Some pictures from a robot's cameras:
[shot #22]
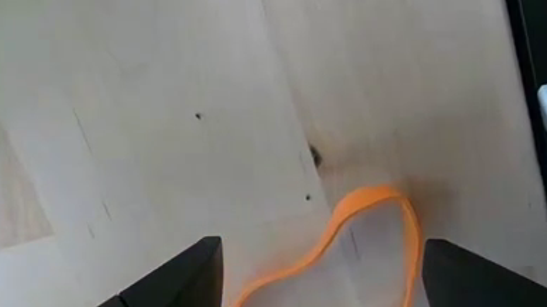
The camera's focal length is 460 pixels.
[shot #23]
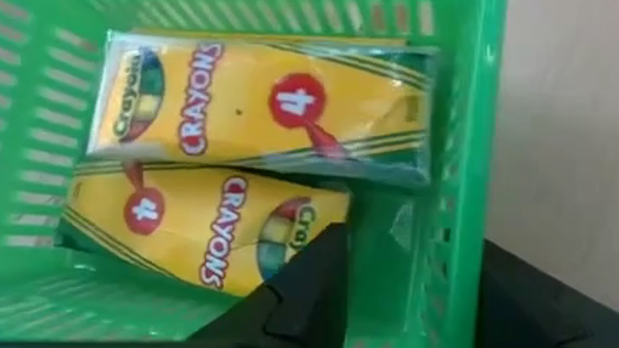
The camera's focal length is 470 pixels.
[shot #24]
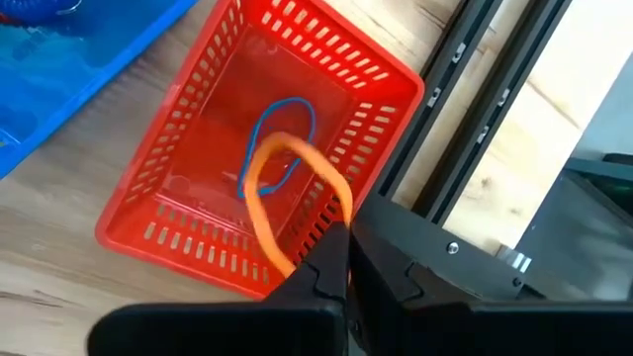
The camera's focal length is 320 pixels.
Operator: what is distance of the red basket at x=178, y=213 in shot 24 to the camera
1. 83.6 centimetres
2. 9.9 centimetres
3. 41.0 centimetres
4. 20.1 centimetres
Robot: 4. 20.1 centimetres
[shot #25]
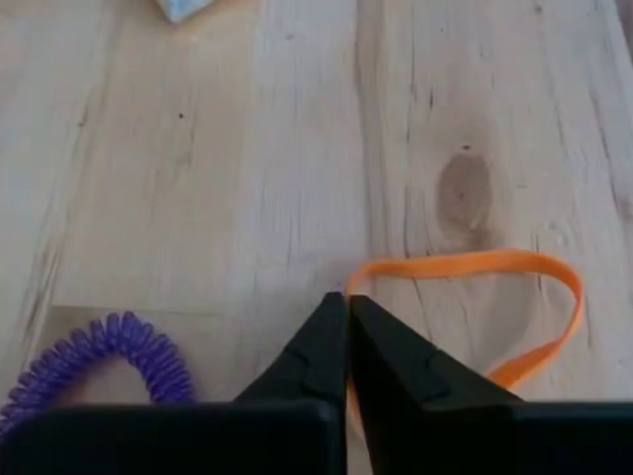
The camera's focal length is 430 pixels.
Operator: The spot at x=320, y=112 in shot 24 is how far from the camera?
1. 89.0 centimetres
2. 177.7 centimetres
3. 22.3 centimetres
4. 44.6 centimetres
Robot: 3. 22.3 centimetres
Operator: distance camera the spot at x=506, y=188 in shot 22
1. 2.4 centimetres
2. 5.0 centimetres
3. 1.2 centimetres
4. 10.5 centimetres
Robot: 4. 10.5 centimetres
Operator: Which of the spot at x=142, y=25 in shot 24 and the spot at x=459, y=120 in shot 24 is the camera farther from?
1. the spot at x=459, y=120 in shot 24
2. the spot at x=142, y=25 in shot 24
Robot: 1. the spot at x=459, y=120 in shot 24
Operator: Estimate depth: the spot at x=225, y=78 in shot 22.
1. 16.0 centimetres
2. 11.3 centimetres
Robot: 2. 11.3 centimetres
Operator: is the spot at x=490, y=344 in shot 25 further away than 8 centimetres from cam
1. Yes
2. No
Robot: 1. Yes
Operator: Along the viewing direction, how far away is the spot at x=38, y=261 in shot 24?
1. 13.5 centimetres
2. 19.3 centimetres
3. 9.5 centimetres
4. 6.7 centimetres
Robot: 2. 19.3 centimetres
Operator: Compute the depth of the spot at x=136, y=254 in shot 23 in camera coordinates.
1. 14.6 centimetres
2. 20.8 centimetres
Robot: 1. 14.6 centimetres
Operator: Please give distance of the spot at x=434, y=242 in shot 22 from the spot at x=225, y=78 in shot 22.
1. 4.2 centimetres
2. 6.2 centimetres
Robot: 2. 6.2 centimetres
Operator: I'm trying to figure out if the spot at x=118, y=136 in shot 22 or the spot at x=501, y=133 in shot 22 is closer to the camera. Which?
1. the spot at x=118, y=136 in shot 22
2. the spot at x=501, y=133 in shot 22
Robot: 2. the spot at x=501, y=133 in shot 22
